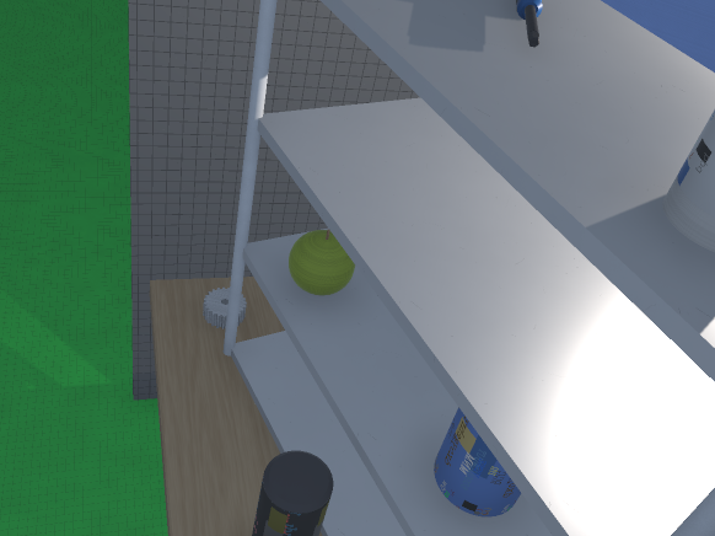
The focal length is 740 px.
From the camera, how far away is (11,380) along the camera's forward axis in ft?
4.999

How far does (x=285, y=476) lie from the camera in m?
0.550

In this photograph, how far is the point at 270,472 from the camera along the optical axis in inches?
21.65

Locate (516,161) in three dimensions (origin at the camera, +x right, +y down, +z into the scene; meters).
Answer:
(0.076, -0.051, 0.354)

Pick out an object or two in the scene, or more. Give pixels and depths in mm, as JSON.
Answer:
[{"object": "can", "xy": [291, 507], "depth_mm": 534}, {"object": "screwdriver", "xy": [528, 3], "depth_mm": 485}, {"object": "gear", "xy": [219, 305], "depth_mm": 827}]

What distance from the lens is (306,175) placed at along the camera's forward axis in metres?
0.563

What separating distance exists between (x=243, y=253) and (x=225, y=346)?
0.135 metres

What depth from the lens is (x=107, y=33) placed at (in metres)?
2.721

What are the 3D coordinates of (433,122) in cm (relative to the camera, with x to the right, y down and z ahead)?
(6.7, -13.0, 66.3)

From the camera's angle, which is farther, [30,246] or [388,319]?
[30,246]

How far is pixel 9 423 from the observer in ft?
4.753

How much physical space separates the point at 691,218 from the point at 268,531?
0.387m

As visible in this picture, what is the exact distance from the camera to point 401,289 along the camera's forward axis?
0.486 metres

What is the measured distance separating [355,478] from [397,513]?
0.178 meters

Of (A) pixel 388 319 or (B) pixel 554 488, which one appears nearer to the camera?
(B) pixel 554 488

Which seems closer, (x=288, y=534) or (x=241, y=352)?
(x=288, y=534)

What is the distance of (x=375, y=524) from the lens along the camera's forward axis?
0.672 meters
